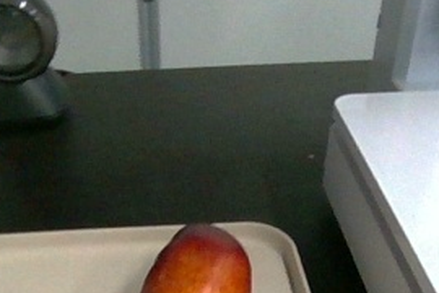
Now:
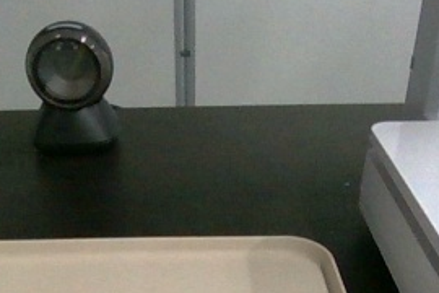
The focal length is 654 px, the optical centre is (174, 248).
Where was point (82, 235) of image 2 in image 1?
[27, 226]
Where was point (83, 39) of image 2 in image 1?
[22, 5]
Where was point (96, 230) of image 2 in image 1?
[43, 219]
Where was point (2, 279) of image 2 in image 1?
out of view
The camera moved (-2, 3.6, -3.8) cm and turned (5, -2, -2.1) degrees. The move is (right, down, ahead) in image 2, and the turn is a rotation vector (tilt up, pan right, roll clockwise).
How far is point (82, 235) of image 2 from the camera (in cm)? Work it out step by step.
In image 1: (27, 226)
Lens distortion: small
With the camera's turn undone = (27, 226) rotated by (-5, 2, 2.1) degrees = (51, 278)
Disparity in y = 278 - 235 = 43 px
Pixels from centre = 278 - 248 = 30 px
Depth = (focal length · move down - pixels from centre · move ahead) / disparity = (654 · 3.6 - 30 · (-3.8)) / 43 = (2354.4 - (-114)) / 43 = 2468.4 / 43 = 57.4 cm
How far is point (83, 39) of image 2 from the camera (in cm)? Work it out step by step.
In image 1: (22, 5)
Lens distortion: small
With the camera's turn undone = (22, 5) rotated by (-5, 2, 2.1) degrees = (57, 65)
Disparity in x = 57 - 83 = -26 px
Pixels from centre = 57 - 174 = -117 px
Depth = (focal length · move right - pixels from centre · move ahead) / disparity = (654 · (-2) - (-117) · (-3.8)) / (-26) = (-1308 - 444.6) / (-26) = -1752.6 / (-26) = 67.4 cm
